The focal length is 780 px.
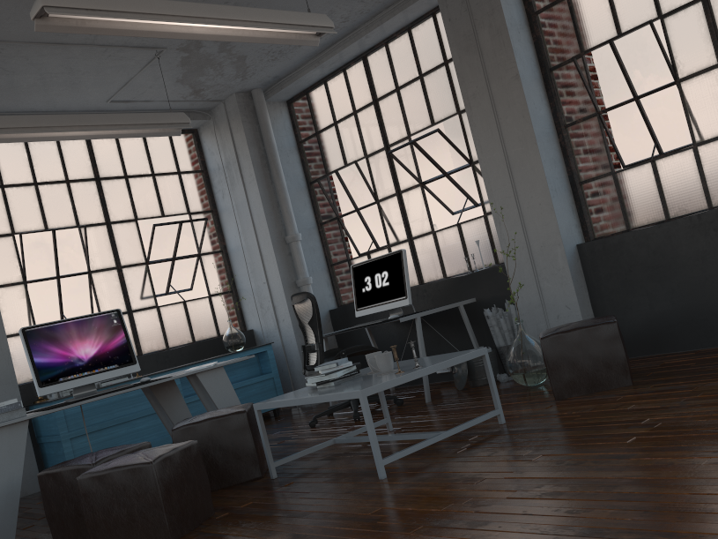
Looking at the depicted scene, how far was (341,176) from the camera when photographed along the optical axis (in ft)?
25.5

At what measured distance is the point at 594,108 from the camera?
5.84m

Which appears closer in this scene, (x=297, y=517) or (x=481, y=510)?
(x=481, y=510)

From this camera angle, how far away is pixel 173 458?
12.1 ft

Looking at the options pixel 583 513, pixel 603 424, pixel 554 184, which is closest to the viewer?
pixel 583 513

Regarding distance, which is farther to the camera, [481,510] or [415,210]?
[415,210]

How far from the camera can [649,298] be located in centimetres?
556

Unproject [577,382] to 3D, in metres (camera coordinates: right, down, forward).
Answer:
(1.32, 0.68, 4.71)

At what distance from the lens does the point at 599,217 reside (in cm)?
594

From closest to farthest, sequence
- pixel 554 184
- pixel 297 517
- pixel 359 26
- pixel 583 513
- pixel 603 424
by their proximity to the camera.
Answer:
pixel 583 513, pixel 297 517, pixel 603 424, pixel 554 184, pixel 359 26

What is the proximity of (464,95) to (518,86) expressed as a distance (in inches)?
20.3

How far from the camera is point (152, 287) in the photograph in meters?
7.85

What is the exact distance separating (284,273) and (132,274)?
151cm

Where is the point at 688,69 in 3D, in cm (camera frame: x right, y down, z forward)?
(221, -134, 530)

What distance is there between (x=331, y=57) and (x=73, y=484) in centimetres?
470

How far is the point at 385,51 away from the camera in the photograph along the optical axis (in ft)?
23.9

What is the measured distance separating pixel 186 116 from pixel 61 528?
3386 millimetres

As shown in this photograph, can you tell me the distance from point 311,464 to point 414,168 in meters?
3.26

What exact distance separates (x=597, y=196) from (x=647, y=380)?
1740 millimetres

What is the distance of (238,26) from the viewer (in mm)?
4632

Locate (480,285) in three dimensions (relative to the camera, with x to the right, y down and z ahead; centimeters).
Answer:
(104, 14, 667)

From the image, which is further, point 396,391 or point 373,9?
point 396,391

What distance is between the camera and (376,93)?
24.4ft
